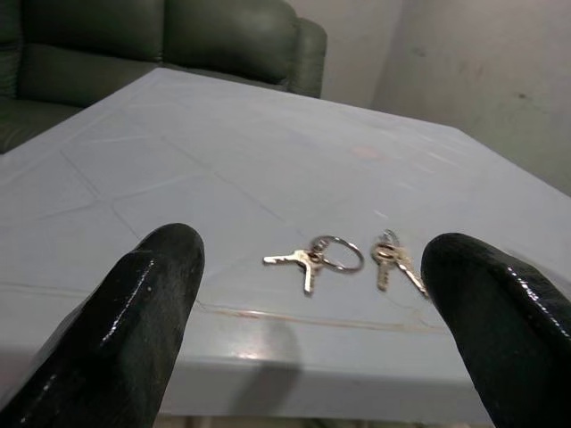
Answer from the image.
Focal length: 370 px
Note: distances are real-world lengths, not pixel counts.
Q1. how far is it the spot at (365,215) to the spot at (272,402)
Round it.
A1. Approximately 21 centimetres.

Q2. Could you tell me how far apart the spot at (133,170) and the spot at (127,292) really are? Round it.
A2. Approximately 30 centimetres.

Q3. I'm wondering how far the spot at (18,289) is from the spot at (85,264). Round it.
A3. Approximately 3 centimetres.

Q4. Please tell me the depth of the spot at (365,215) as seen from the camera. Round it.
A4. Approximately 36 centimetres.

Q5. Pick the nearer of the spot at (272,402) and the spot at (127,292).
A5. The spot at (127,292).

